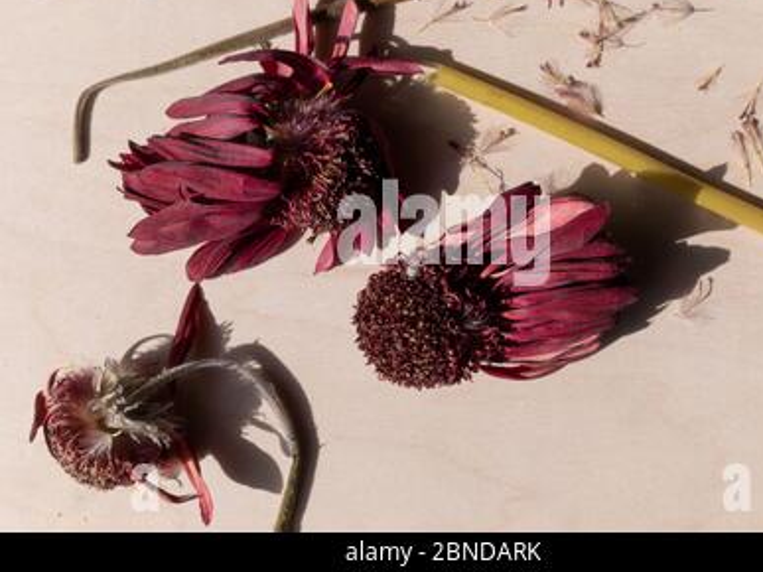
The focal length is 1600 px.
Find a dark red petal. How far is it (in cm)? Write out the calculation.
Location: (200, 182)
Edge pixels: (127, 176), (278, 188)
Size in the image = √((278 - 127)² + (188 - 176)²) = 151 px
Real size ≈ 2.9 cm
Depth = focal length · real size / size in the image = 1600 · 2.9 / 151 = 30.7 cm
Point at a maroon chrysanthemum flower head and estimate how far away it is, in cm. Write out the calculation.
Location: (263, 154)
Edge pixels: (140, 253), (393, 60)
Size in the image = √((393 - 140)² + (253 - 60)²) = 318 px
Real size ≈ 6.2 cm
Depth = focal length · real size / size in the image = 1600 · 6.2 / 318 = 31.2 cm
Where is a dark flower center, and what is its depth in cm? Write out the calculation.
Location: (428, 324)
Edge pixels: (355, 324), (497, 324)
Size in the image = 497 - 355 = 142 px
Real size ≈ 2.7 cm
Depth = focal length · real size / size in the image = 1600 · 2.7 / 142 = 30.4 cm
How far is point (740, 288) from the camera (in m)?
0.32
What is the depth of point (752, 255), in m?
0.32
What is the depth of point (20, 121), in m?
0.34
